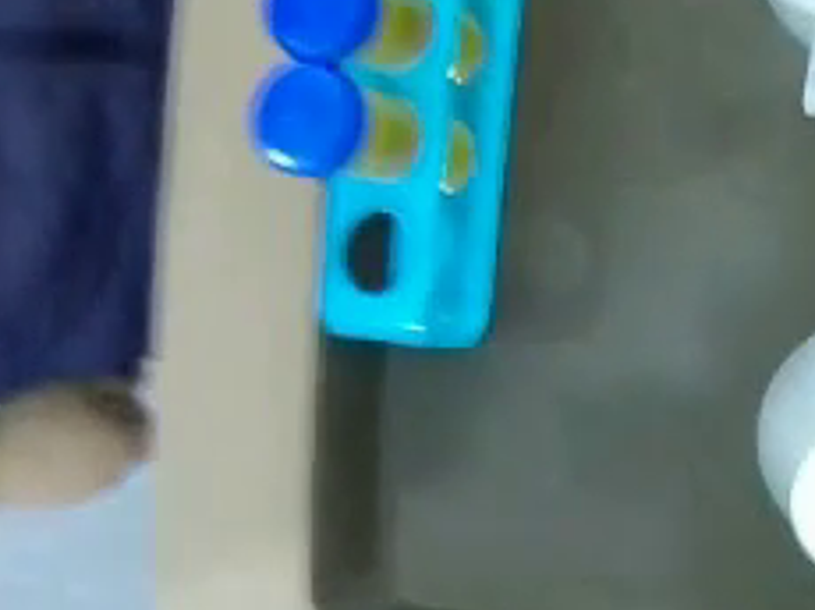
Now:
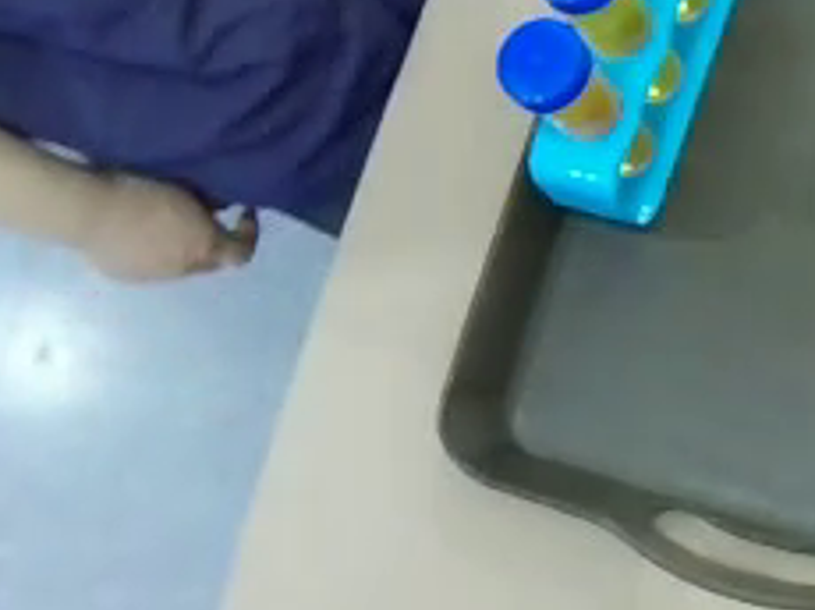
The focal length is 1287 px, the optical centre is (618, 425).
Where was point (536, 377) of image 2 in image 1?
[405, 525]
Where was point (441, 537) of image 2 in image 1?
out of view
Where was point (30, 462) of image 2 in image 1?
out of view
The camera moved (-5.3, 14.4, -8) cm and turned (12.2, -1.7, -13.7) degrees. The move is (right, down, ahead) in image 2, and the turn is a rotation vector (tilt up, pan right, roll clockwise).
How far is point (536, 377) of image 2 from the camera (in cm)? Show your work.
In image 1: (405, 525)
Lens distortion: small
With the camera's turn undone = (405, 525) rotated by (-12.2, 1.7, 13.7) degrees = (385, 754)
Shift in y = 754 - 377 = 377 px
Pixels from centre = 754 - 425 = 329 px
Depth = (focal length × move down - pixels from centre × move ahead) / shift = (1287 × 14.4 - 329 × (-8)) / 377 = (18532.8 - (-2632)) / 377 = 21164.8 / 377 = 56.1 cm
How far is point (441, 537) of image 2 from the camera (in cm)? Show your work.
In image 1: out of view, so can't triangulate
Depth by eye ≈ 56.4 cm
